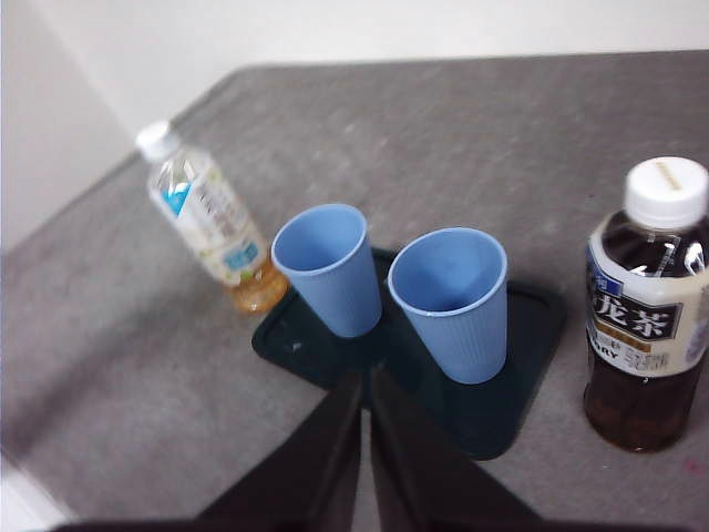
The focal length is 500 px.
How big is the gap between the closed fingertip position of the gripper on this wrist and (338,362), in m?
0.33

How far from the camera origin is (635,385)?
26.9 centimetres

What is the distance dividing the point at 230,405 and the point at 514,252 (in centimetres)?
30.1

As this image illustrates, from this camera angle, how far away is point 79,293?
64.4 centimetres

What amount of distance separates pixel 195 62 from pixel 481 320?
95.6cm

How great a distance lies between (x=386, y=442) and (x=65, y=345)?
0.60 meters

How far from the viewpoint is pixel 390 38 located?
2.670 feet

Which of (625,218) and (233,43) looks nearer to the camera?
(625,218)

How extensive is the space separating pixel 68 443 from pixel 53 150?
2.898 ft

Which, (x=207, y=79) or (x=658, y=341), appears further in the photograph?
(x=207, y=79)

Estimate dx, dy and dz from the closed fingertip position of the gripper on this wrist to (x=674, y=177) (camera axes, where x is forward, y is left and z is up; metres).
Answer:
(0.088, -0.130, 0.066)

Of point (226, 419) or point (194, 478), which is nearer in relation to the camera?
point (194, 478)

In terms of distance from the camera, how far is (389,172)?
2.052 feet

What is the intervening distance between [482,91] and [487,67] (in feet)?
0.22

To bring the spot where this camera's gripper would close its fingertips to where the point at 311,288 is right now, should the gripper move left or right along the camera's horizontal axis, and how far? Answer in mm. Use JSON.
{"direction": "left", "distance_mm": 42}

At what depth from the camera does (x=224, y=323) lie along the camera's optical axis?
529 millimetres

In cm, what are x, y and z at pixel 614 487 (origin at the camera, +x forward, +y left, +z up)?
(32.4, -16.2, -14.4)

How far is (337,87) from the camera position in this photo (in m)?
0.83

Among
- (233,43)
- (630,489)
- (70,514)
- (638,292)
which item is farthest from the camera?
(233,43)

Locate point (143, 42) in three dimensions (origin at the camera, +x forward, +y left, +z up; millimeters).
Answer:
(1071, 469, 474)

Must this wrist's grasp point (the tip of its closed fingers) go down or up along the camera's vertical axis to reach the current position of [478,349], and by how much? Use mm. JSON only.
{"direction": "down", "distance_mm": 31}

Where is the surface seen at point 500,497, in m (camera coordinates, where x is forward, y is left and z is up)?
(0.071, -0.019, -0.033)

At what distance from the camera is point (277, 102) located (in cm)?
86.2

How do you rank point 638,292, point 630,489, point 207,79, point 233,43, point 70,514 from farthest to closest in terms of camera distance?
point 207,79
point 233,43
point 70,514
point 630,489
point 638,292

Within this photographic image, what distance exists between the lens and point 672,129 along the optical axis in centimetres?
53.2

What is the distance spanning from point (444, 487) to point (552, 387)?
0.34 m

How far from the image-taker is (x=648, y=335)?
0.774ft
